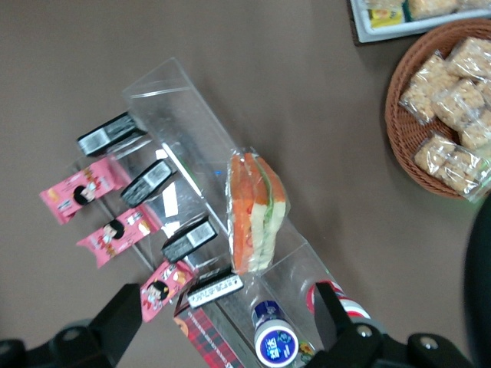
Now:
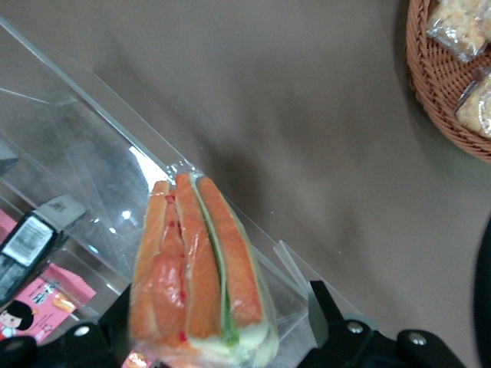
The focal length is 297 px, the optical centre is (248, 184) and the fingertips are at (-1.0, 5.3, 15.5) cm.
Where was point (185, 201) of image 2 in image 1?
[250, 164]
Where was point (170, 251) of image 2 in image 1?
[246, 180]
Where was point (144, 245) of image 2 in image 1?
[233, 176]
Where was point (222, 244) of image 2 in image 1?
[270, 179]
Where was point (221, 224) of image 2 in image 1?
[269, 174]
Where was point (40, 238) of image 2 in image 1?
[163, 174]
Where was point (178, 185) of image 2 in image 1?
[246, 158]
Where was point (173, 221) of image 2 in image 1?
[244, 171]
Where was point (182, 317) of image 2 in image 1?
[253, 197]
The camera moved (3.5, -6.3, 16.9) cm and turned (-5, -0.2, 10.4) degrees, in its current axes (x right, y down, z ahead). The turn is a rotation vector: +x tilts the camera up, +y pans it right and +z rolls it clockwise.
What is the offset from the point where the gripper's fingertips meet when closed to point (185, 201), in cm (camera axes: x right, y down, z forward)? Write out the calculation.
Match in image 1: (250, 164)
Lens distortion: small
With the camera's turn undone = (250, 164) rotated by (5, 0.2, -10.4) degrees = (245, 138)
Parallax in y = 138 − 201 = -63 px
Pixels from centre = 138 − 184 = -46 px
Depth = (focal length × move down − pixels from centre × move ahead) ÷ parallax = (297 × (-6.3) − (-46) × 16.9) ÷ (-63) = (-1871.1 − (-777.4)) ÷ (-63) = -1093.7 ÷ (-63) = 17.4 cm
Right of the camera = (x − centre x) × depth ÷ focal length = (185 − 248) × 17.4 ÷ 297 = -3.7 cm
Down from the camera = (y − centre y) × depth ÷ focal length = (201 − 184) × 17.4 ÷ 297 = 1.0 cm
From the fingertips = (right, down, depth) − fingertips = (-3.7, 1.0, 17.4) − (-1.0, 5.3, 15.5) = (-2.7, -4.3, 1.9) cm
Is that point where the fingertips would close? no
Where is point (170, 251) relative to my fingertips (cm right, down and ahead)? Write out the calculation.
Match in image 1: (246, 180)
Lens distortion: small
With the camera's turn undone = (246, 180) rotated by (5, 0.2, -10.4) degrees = (244, 154)
Parallax in y = 154 − 251 = -97 px
Pixels from centre = 154 − 184 = -30 px
Depth = (focal length × move down − pixels from centre × move ahead) ÷ parallax = (297 × (-6.3) − (-30) × 16.9) ÷ (-97) = (-1871.1 − (-507)) ÷ (-97) = -1364.1 ÷ (-97) = 14.1 cm
Right of the camera = (x − centre x) × depth ÷ focal length = (170 − 248) × 14.1 ÷ 297 = -3.7 cm
Down from the camera = (y − centre y) × depth ÷ focal length = (251 − 184) × 14.1 ÷ 297 = 3.2 cm
From the fingertips = (right, down, depth) − fingertips = (-3.7, 3.2, 14.1) − (-1.0, 5.3, 15.5) = (-2.7, -2.1, -1.4) cm
Is that point where the fingertips would close? no
